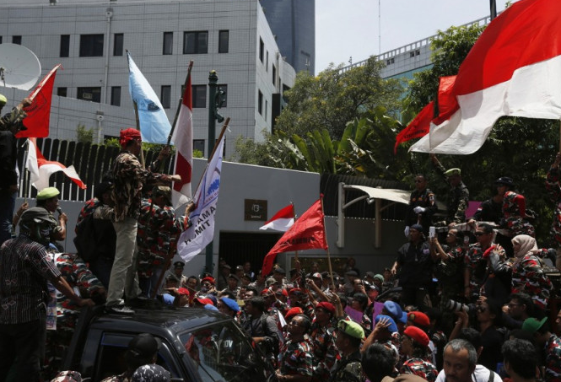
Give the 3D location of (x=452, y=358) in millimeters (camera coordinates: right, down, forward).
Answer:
(1179, 1150, 4186)

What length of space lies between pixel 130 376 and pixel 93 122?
2859 centimetres

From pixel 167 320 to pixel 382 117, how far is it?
597 inches

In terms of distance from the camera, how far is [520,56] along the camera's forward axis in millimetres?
7405

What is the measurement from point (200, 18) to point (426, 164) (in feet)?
75.1

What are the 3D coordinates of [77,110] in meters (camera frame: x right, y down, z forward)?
(-9.98, -3.94, 30.09)

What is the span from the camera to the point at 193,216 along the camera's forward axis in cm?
723

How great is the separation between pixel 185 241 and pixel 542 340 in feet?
13.1

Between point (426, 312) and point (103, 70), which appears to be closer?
point (426, 312)

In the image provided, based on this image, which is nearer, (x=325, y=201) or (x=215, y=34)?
(x=325, y=201)

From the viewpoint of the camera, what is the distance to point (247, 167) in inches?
628

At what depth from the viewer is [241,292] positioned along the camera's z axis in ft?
35.6

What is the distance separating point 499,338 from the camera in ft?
20.2

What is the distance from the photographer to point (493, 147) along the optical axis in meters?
15.7

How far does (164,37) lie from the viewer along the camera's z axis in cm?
3602

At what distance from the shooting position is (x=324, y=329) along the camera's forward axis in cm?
643

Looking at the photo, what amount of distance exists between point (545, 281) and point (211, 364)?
422 cm

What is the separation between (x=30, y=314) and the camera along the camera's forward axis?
492cm

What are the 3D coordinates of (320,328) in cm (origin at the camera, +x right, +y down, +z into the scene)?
(43, 146, 651)

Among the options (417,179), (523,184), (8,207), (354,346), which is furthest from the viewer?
(523,184)

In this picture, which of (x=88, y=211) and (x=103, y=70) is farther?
(x=103, y=70)

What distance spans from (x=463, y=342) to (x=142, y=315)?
2496 millimetres

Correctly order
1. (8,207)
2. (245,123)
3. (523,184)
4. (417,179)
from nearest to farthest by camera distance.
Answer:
(8,207) < (417,179) < (523,184) < (245,123)
